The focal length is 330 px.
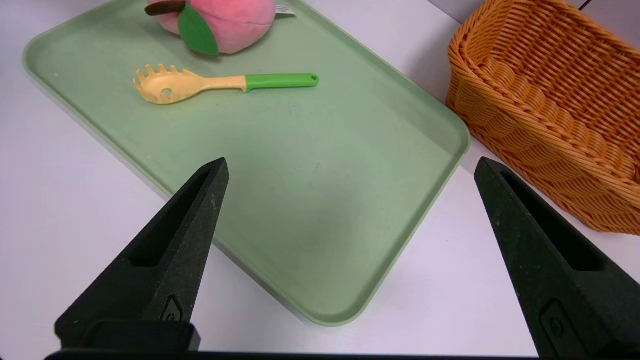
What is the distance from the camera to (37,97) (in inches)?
11.28

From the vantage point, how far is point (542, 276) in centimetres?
7.7

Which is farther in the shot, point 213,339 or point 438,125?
point 438,125

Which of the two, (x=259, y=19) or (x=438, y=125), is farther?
(x=438, y=125)

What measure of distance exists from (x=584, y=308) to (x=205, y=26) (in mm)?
321

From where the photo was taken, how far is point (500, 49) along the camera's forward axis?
0.41 m

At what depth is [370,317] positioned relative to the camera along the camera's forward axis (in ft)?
0.88

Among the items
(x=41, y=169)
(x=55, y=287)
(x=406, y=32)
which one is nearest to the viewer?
(x=55, y=287)

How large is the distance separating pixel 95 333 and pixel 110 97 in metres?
0.31

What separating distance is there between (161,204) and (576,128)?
1.542 ft

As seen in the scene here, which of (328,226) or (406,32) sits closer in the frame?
(328,226)

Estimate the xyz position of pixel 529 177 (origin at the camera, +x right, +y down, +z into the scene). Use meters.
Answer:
(0.228, -0.005, 0.354)

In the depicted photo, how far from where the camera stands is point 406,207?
31.3 cm

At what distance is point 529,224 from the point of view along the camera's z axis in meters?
0.08

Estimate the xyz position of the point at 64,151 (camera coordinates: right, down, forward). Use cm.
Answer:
(-21.9, -2.6, 27.2)

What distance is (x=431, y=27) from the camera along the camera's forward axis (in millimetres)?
436

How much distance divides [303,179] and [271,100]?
0.303 ft

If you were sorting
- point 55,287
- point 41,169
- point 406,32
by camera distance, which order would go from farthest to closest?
point 406,32 → point 41,169 → point 55,287

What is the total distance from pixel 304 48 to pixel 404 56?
127 millimetres

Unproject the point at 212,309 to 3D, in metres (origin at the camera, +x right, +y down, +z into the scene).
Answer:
(-0.084, 0.097, 0.246)

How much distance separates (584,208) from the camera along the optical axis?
32.9 cm

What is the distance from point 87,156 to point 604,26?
1.780ft

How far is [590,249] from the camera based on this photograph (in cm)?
7.5
